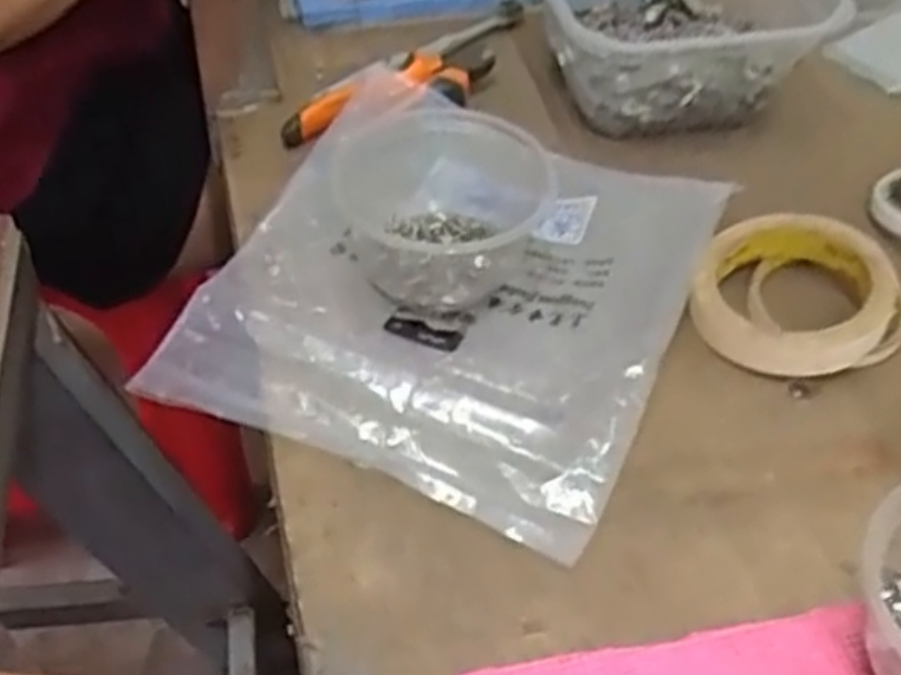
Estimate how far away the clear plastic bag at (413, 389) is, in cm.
56.8
